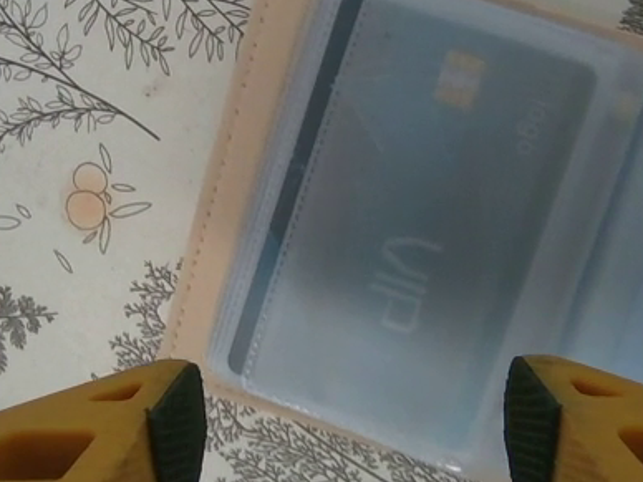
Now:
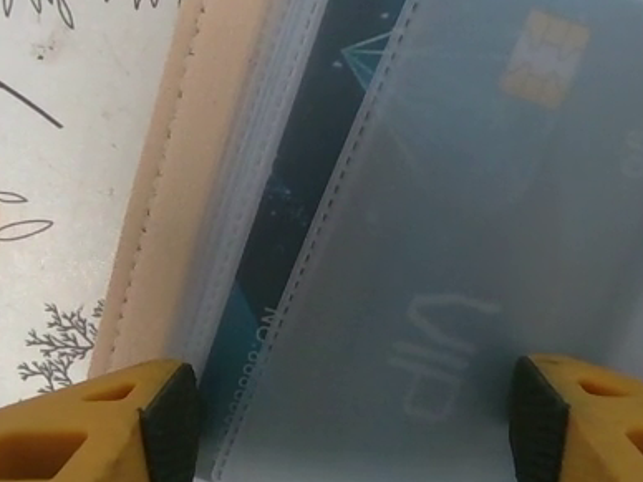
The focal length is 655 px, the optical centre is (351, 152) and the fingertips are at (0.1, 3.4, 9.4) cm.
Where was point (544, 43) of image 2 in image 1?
[459, 70]
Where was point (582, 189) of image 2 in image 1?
[492, 162]
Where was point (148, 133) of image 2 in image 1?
[214, 140]
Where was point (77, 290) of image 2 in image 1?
[165, 251]
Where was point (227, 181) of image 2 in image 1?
[266, 165]
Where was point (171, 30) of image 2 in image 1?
[230, 73]
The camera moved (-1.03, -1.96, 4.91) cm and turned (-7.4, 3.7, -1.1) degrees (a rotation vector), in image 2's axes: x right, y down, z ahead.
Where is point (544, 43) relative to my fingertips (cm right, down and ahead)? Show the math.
Same point in image 1: (459, 70)
Lens distortion: small
Corrected for the turn = (459, 70) rotated by (7.4, -3.7, 1.1) degrees = (420, -15)
Shift in x = 420 - 544 = -124 px
Pixels from centre = 420 - 351 = 69 px
Depth = (focal length * move right - pixels from centre * move ahead) / shift = (655 * (-1.03) - 69 * 4.91) / (-124) = (-674.65 - 338.79) / (-124) = -1013.44 / (-124) = 8.2 cm
Right of the camera = (x - centre x) * depth / focal length = (544 - 351) * 8.2 / 655 = 2.4 cm
Down from the camera = (y - centre y) * depth / focal length = (43 - 152) * 8.2 / 655 = -1.4 cm
Offset = (right, down, depth) - fingertips = (2.4, -1.4, 8.2) - (0.1, 3.4, 9.4) = (2.3, -4.8, -1.2) cm
Between the fingers? no
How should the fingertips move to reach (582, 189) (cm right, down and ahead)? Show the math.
Same point in image 1: (492, 162)
Lens distortion: small
Corrected for the turn = (492, 162) rotated by (7.4, -3.7, 1.1) degrees = (450, 80)
Shift in x = 450 - 582 = -132 px
Pixels from centre = 450 - 351 = 99 px
Depth = (focal length * move right - pixels from centre * move ahead) / shift = (655 * (-1.03) - 99 * 4.91) / (-132) = (-674.65 - 486.09) / (-132) = -1160.74 / (-132) = 8.8 cm
Right of the camera = (x - centre x) * depth / focal length = (582 - 351) * 8.8 / 655 = 3.1 cm
Down from the camera = (y - centre y) * depth / focal length = (189 - 152) * 8.8 / 655 = 0.5 cm
Offset = (right, down, depth) - fingertips = (3.1, 0.5, 8.8) - (0.1, 3.4, 9.4) = (3.0, -2.9, -0.6) cm
Between the fingers? no
